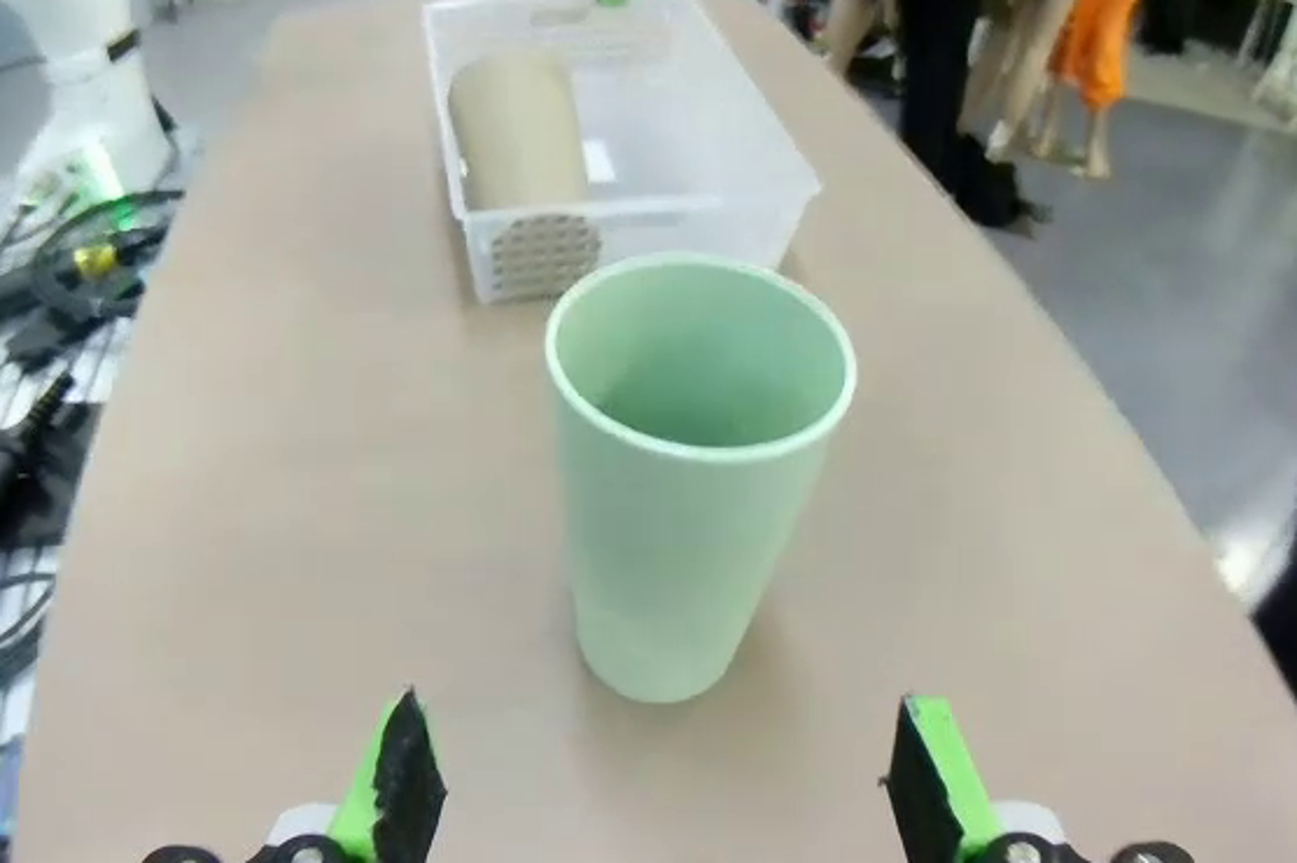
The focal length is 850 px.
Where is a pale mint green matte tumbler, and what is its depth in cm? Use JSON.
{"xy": [703, 374], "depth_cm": 28.5}
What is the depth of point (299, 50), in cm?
75.5
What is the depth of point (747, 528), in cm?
23.1
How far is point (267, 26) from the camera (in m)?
2.92
